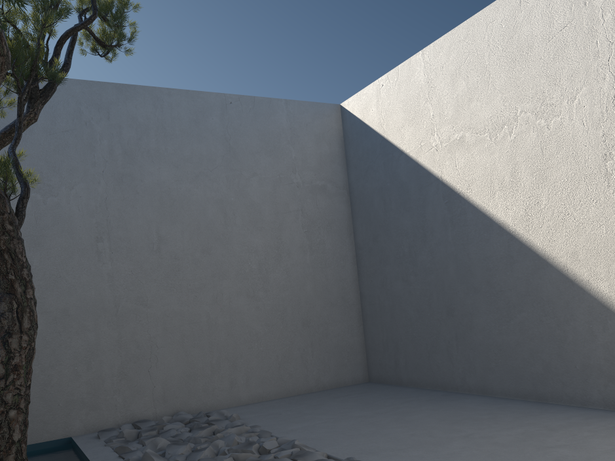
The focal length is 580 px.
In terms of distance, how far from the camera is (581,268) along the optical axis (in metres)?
3.53

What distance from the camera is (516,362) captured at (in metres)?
3.96

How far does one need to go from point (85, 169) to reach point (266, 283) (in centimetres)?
176

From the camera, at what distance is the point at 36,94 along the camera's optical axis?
2102 mm

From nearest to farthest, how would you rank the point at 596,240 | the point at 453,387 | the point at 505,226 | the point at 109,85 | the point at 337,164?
the point at 596,240 < the point at 505,226 < the point at 453,387 < the point at 109,85 < the point at 337,164

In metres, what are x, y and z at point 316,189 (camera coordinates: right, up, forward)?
(0.08, 0.39, 5.59)

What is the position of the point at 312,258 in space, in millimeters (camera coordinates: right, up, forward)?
(43, -269, 5446)

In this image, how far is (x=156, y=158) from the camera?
4897 mm

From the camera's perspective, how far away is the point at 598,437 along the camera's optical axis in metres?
2.80

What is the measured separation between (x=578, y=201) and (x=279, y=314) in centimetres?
269

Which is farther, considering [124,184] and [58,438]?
[124,184]

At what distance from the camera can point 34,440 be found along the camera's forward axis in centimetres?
410

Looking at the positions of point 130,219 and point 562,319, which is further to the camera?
point 130,219

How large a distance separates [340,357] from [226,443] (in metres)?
2.17

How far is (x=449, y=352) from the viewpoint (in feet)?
14.9

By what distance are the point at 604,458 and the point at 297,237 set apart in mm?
3395

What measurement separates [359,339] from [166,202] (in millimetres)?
2233

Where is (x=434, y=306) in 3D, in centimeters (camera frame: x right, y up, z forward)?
(104, -62, 469)

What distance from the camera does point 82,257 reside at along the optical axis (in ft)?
14.7

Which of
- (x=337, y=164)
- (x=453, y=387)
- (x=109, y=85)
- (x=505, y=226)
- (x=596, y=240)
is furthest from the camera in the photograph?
(x=337, y=164)

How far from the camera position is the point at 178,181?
4951mm

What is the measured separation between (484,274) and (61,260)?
125 inches

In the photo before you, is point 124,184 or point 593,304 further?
point 124,184
